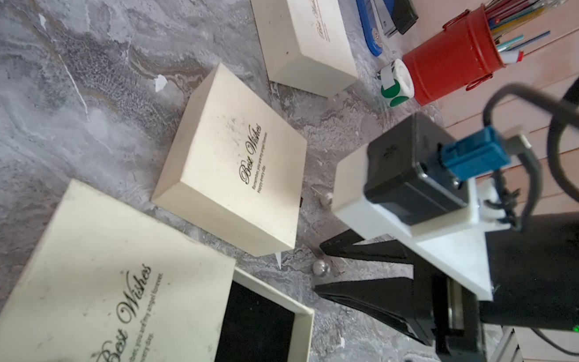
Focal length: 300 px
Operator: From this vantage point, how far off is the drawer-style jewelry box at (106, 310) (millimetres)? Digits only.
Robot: 92
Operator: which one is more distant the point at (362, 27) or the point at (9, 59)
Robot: point at (362, 27)
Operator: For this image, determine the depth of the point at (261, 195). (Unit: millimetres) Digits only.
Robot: 165
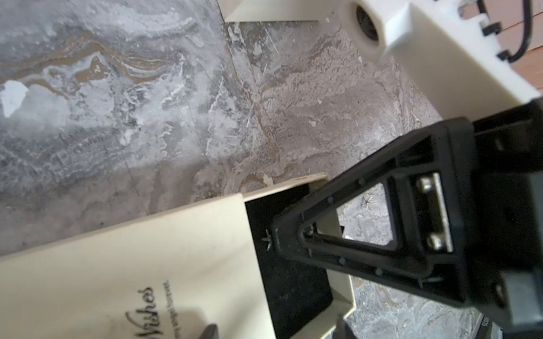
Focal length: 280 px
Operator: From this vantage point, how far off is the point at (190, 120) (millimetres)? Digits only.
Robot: 140
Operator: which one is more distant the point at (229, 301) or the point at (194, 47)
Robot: point at (194, 47)
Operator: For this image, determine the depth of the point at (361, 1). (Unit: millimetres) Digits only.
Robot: 111
